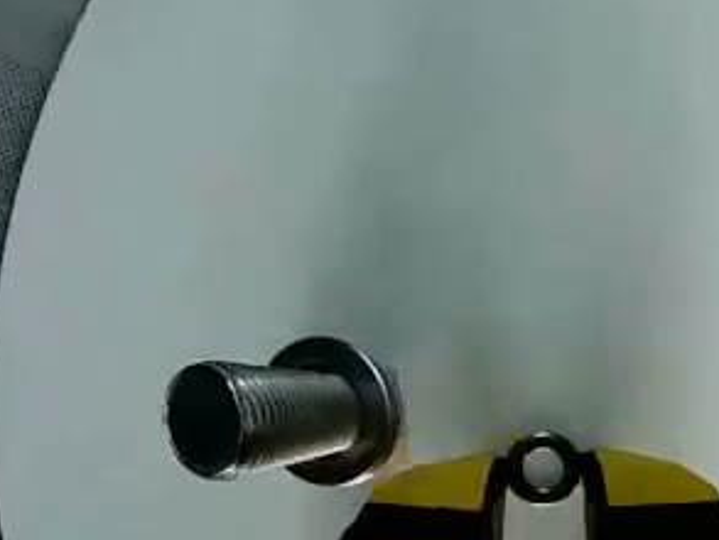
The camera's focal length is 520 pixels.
Which would the camera see as farther away: the threaded stud located at (x=263, y=416) or the washer located at (x=545, y=470)? -> the washer
Depth reading at the spot at (x=344, y=109)? -> about 0.168 meters
Find the depth of the spot at (x=295, y=227). -> about 0.164 meters
